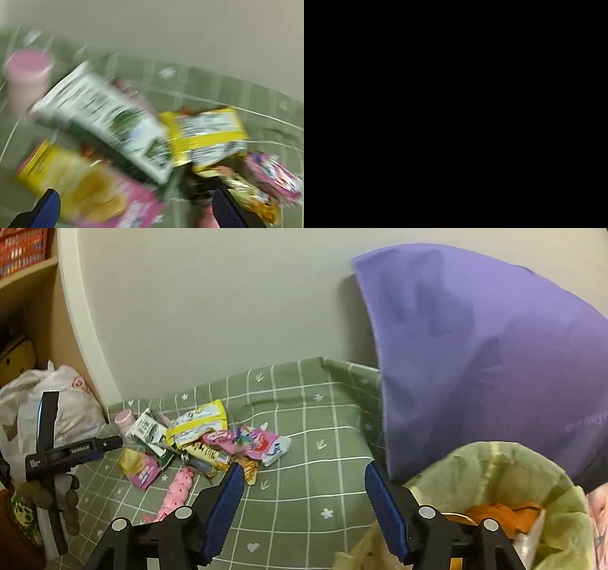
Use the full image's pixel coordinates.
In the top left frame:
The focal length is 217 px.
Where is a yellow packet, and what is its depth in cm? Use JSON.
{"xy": [204, 132], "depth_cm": 22.6}
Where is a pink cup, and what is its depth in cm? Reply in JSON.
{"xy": [26, 83], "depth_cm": 18.5}
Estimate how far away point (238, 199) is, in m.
0.223
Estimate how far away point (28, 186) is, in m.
0.180
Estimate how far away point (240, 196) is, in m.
0.224
